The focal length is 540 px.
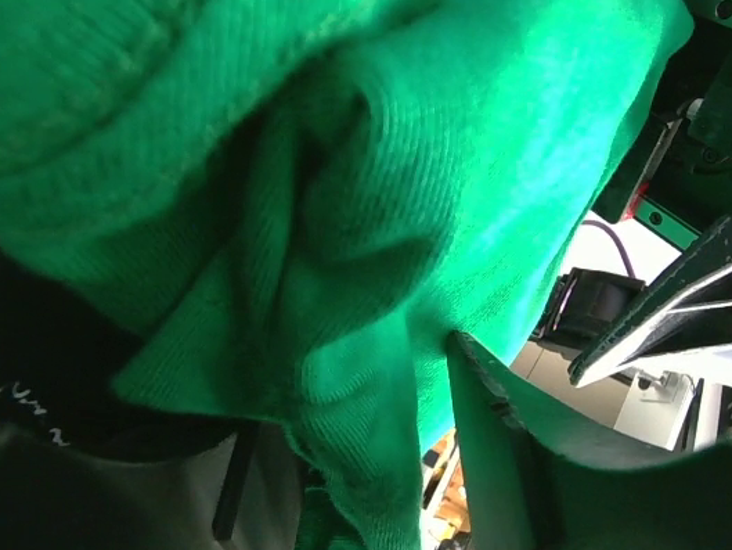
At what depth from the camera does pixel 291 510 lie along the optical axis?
123mm

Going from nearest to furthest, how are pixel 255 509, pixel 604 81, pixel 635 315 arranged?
pixel 255 509, pixel 604 81, pixel 635 315

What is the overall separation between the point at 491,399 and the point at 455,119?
0.049 m

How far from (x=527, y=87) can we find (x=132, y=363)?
8.4 centimetres

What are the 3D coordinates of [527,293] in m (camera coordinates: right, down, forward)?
(0.048, 0.005, 0.158)

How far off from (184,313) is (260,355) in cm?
1.6

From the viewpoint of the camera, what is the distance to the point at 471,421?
0.116 metres

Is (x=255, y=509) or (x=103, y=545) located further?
(x=255, y=509)

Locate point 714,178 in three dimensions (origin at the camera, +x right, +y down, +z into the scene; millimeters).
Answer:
(136, -38, 204)

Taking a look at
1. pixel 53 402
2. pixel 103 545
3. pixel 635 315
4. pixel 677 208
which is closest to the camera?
pixel 103 545

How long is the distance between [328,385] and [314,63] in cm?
5.1

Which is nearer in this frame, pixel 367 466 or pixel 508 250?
pixel 367 466

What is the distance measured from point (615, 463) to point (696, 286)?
0.396 feet

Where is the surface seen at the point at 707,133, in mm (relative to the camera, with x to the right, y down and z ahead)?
(122, -51, 187)

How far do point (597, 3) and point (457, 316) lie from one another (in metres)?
0.079

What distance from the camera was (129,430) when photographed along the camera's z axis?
0.078 meters

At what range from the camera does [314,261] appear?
8.2 centimetres

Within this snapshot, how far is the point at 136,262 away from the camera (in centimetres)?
6.8

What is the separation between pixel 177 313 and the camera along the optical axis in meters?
0.076

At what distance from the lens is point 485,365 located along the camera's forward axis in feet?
0.376

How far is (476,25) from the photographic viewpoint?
3.48 inches

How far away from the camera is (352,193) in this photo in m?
0.075

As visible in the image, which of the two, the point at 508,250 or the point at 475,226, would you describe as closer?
the point at 475,226
